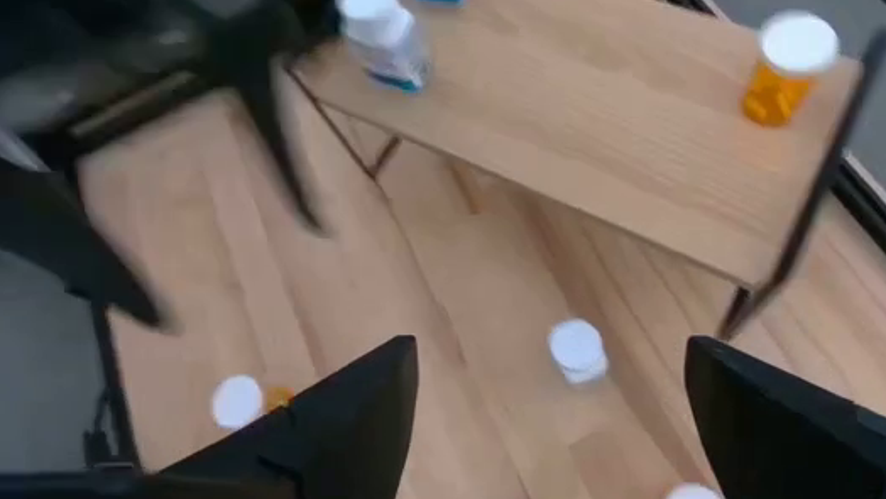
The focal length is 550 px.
I need the width of the white cap located at (798, 38).
(A) 26 mm (B) 142 mm (C) 81 mm (D) 46 mm
D

Work out how far the bottle located at (381, 31) is from the white cap located at (798, 38).
(A) 430 mm (B) 282 mm
B

how far away is the white cap located at (798, 38) from the camera in this shot
(A) 714 mm (B) 340 mm
B

I want to know how far the bottle located at (381, 31) is from the camera.
(A) 896 mm (B) 398 mm (C) 1345 mm (D) 598 mm
B

